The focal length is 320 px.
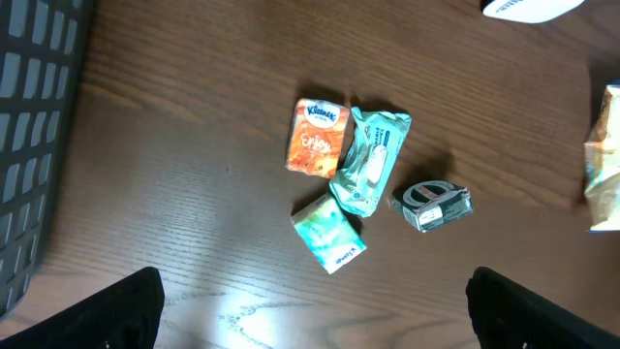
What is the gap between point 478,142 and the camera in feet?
1.263

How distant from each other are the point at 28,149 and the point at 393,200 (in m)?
0.342

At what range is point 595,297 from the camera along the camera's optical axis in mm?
470

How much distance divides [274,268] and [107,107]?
0.791ft

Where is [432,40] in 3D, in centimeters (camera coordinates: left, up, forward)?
(-13.5, 15.1, 35.1)

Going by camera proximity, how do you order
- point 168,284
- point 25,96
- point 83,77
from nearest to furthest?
1. point 25,96
2. point 83,77
3. point 168,284

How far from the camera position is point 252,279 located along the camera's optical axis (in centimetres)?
36.2

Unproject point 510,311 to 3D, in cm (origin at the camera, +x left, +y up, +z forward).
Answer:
(-4.6, -3.2, 7.2)

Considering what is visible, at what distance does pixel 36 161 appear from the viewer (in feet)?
0.807

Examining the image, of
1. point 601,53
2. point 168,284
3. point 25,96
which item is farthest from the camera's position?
point 601,53

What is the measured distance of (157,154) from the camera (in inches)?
12.54

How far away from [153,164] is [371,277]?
0.929 ft

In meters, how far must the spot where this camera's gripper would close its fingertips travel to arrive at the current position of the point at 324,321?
0.331

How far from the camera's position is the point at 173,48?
30.4cm

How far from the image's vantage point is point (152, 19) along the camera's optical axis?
29.6 cm

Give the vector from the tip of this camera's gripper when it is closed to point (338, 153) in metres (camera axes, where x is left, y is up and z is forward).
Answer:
(-0.028, 0.056, 0.228)

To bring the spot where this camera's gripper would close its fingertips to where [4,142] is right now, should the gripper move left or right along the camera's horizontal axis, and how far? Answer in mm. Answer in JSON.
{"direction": "left", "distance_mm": 195}

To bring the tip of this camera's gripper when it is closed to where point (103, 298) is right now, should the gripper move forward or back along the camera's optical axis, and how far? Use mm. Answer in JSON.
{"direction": "back", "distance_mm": 20}

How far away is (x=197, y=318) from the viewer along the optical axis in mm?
358

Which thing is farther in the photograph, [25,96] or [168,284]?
[168,284]

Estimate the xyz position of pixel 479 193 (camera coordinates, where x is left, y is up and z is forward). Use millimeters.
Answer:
(-213, -23, 399)

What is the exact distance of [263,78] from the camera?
12.78 inches

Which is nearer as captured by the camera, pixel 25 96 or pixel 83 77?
pixel 25 96

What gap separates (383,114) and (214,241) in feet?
0.745

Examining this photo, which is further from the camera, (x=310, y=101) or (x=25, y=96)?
(x=310, y=101)

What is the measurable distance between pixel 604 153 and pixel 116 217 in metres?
0.595

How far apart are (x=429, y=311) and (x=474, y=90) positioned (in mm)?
289
